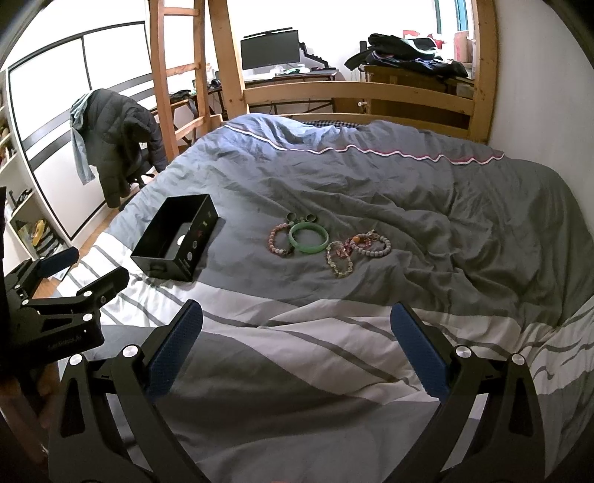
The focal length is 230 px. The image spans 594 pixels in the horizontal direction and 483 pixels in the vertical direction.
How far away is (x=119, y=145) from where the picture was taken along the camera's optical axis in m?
1.04

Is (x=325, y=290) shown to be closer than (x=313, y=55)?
Yes

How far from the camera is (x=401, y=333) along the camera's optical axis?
95mm

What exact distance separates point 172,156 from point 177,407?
2.828ft

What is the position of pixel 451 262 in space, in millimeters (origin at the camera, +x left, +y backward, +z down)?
(-247, -305, 35)

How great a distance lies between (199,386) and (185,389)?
1.9 cm

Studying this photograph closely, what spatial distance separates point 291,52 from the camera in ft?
4.68

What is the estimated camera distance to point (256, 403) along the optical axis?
202 mm

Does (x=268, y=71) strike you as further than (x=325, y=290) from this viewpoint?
Yes

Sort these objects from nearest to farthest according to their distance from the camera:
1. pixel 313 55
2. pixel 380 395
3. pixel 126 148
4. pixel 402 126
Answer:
pixel 380 395
pixel 402 126
pixel 126 148
pixel 313 55

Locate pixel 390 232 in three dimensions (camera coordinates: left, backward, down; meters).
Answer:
(-0.167, -0.390, -0.014)

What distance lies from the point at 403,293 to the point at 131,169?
5.572 ft

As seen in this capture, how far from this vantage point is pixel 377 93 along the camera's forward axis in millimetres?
726

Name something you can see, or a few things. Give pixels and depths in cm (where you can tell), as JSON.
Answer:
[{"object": "green bangle", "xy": [308, 238]}, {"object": "monitor", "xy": [270, 50], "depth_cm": 143.5}, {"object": "pink beaded bracelet", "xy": [278, 242]}, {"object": "dark jacket", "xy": [119, 138], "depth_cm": 99.4}, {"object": "ladder", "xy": [175, 74], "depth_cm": 60.7}, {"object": "duvet", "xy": [408, 193], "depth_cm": 44.6}]

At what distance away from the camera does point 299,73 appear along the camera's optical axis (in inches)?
55.46

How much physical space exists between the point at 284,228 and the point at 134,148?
1.40 m

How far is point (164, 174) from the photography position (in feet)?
1.84

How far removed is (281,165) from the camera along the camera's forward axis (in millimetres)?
597
